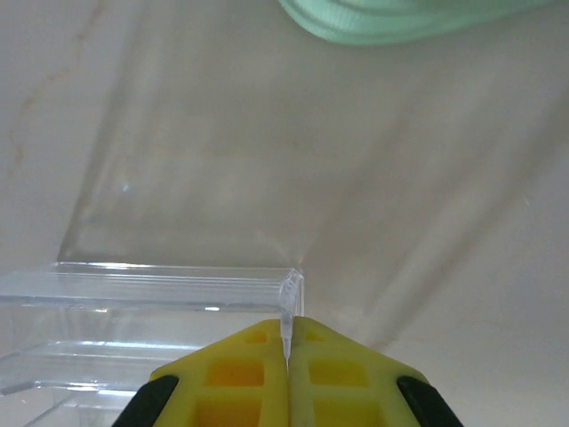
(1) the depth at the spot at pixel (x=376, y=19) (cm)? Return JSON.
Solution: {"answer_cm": 11.1}
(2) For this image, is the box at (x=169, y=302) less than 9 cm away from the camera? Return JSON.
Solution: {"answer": false}
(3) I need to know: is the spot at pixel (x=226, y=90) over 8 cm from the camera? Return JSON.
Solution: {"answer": true}
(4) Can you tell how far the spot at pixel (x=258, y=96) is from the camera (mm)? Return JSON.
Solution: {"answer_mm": 123}
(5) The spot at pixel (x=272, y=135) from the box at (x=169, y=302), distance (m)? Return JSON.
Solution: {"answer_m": 0.084}
